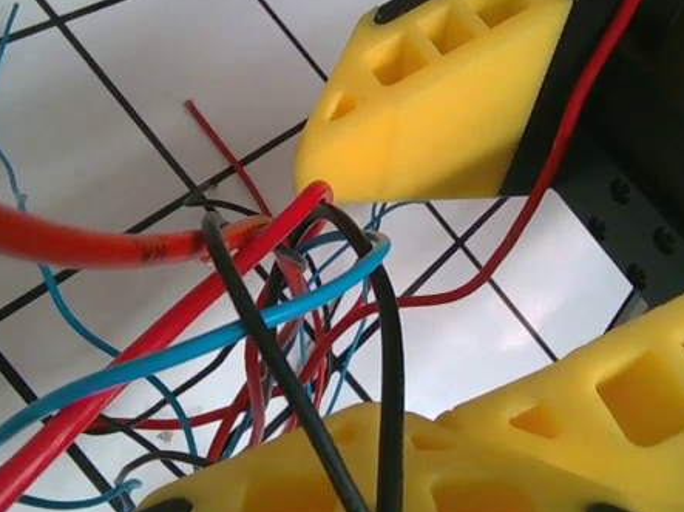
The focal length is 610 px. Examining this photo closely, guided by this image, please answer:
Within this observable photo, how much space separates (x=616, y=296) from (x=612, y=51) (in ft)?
0.88

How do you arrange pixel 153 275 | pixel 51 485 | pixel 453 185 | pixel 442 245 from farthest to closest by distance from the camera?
pixel 442 245 > pixel 153 275 > pixel 51 485 > pixel 453 185

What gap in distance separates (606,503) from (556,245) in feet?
1.02

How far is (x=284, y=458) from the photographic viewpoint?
76 mm

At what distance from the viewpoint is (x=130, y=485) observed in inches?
9.09

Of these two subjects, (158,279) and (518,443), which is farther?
(158,279)

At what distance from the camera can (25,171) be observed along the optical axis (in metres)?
0.25

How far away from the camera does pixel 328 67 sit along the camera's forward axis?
33.0cm

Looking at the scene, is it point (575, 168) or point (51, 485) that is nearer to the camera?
point (575, 168)

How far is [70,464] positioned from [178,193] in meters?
0.12

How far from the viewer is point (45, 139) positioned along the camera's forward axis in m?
0.26

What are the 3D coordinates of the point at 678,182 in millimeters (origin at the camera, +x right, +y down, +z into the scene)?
(73, -16, 127)

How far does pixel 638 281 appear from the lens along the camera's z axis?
0.479 ft

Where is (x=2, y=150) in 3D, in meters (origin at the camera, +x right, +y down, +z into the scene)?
(-0.136, -0.043, 0.250)

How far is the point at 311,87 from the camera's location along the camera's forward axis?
1.055 ft

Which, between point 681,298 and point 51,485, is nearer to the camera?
point 681,298

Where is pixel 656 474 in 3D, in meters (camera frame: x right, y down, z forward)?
(0.039, 0.027, 0.074)

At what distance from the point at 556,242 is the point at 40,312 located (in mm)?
272

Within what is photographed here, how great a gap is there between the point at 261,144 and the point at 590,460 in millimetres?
247

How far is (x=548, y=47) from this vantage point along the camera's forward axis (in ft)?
0.39

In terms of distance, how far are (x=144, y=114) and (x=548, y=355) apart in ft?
0.79

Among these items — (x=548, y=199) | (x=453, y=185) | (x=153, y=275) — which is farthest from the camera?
(x=548, y=199)

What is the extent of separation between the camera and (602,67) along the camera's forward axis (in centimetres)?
13.6
